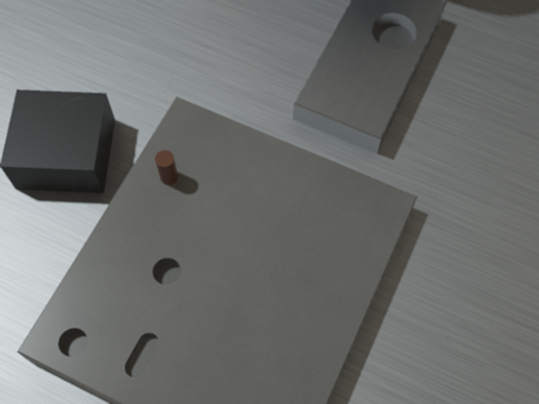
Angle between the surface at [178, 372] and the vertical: 90 degrees
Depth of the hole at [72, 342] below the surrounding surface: 0.005 metres
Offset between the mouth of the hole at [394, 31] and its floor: 0.007 metres
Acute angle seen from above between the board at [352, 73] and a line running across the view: 64 degrees
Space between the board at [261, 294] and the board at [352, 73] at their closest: 0.016 metres
